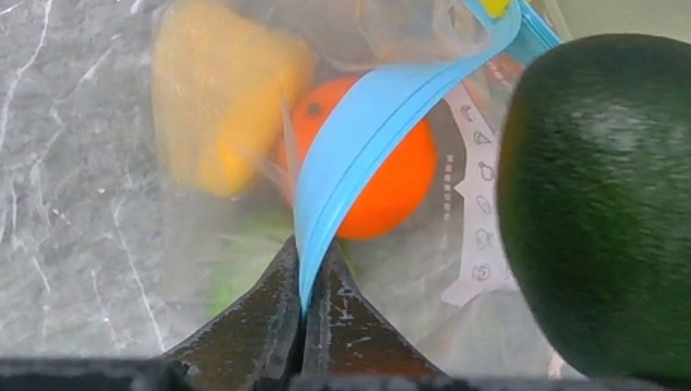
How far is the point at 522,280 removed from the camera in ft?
0.379

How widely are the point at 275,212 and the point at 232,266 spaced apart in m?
0.040

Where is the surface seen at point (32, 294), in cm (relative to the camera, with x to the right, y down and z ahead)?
(-17.0, 5.3, 35.0)

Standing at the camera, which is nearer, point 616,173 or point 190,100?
point 616,173

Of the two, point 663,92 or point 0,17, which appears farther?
point 0,17

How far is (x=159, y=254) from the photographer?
1.167 feet

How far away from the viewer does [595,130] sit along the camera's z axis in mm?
99

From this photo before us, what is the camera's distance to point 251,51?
347mm

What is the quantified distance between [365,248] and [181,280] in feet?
0.339

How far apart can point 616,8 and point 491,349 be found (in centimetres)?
21.0

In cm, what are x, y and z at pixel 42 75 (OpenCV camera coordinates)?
(-16.4, -6.5, 34.6)

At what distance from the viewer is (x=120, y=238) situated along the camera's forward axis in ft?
1.159

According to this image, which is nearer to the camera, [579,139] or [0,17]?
[579,139]

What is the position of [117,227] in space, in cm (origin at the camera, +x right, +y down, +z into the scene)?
(-12.4, 1.7, 35.3)

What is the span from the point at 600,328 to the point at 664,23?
0.327m

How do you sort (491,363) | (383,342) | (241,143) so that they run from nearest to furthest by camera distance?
1. (383,342)
2. (241,143)
3. (491,363)

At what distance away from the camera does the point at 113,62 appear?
349mm

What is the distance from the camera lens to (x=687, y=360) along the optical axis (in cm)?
10.8

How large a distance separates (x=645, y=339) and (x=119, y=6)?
32.2 centimetres

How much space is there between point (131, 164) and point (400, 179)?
0.154 m

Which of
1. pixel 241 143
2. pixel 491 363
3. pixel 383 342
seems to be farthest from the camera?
pixel 491 363

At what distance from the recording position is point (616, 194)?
9.9cm

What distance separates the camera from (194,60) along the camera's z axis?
1.128 feet
